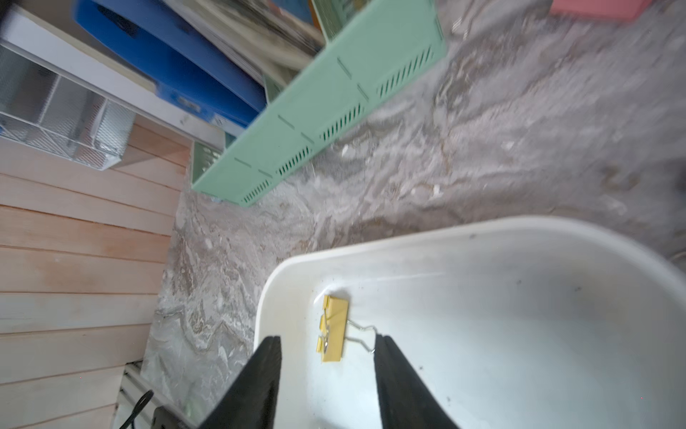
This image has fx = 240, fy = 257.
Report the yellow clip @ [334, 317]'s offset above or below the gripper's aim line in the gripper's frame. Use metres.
0.095 m down
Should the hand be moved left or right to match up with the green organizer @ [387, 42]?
right
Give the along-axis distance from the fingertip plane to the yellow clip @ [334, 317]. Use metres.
0.097 m
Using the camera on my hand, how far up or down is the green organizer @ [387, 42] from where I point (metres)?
0.118 m up
